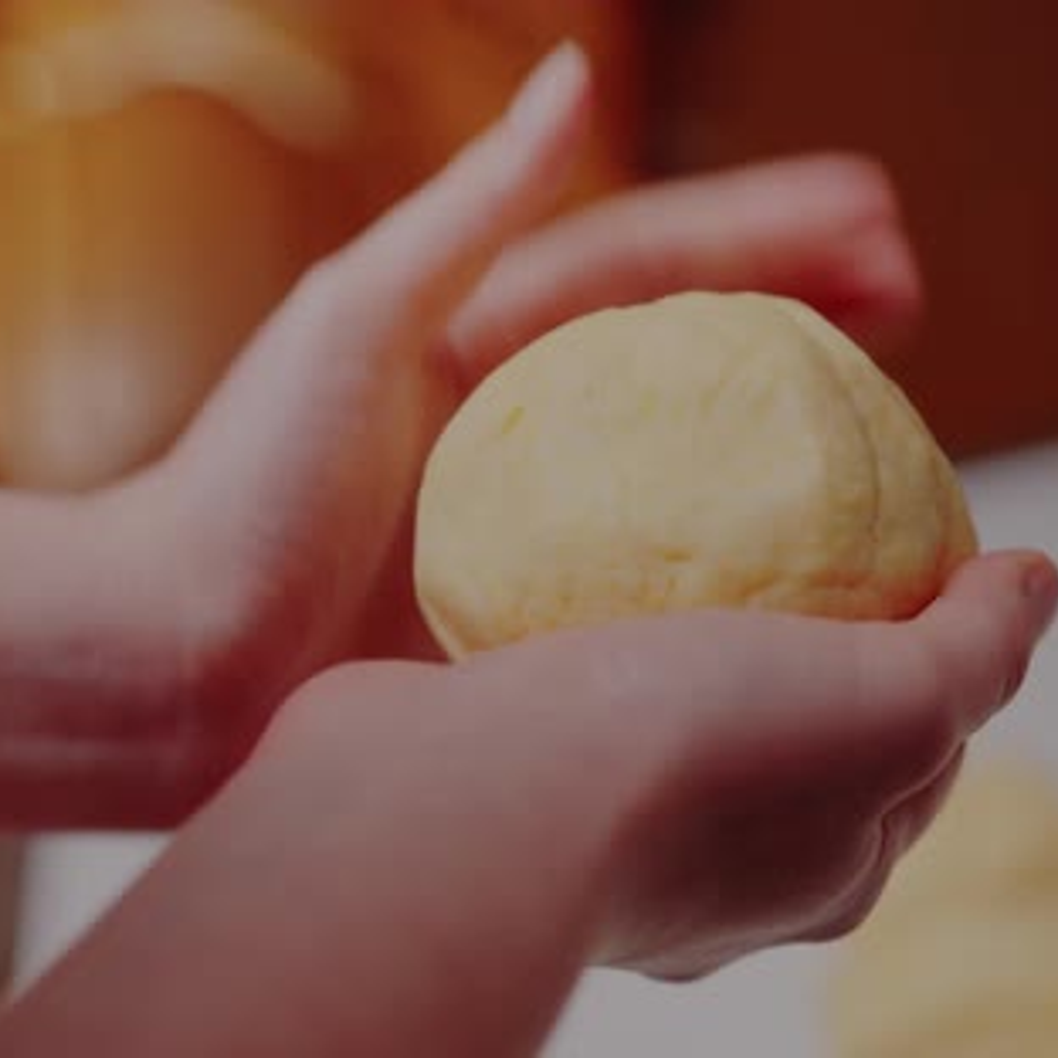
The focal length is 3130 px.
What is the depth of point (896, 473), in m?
0.528
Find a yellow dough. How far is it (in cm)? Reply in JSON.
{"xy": [686, 476], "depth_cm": 52.0}
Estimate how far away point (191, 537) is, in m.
0.634
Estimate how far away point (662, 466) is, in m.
0.520
